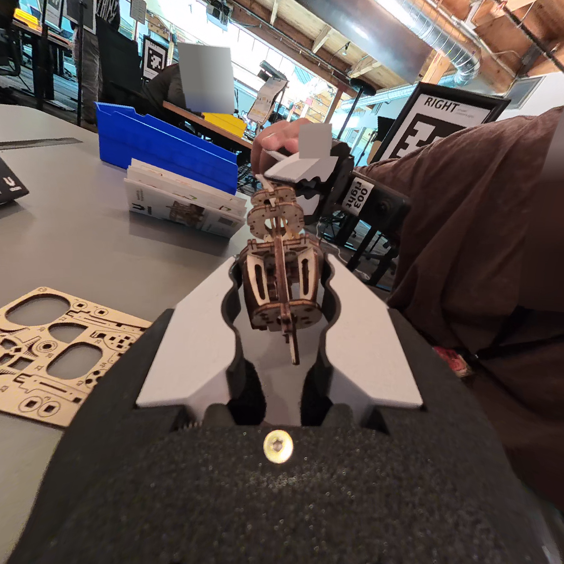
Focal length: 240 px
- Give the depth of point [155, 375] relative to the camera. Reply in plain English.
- 6.8 cm from the camera.
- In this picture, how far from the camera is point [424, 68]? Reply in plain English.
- I'd estimate 416.8 cm.
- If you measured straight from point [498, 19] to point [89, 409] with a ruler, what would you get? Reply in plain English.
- Roughly 536.5 cm.
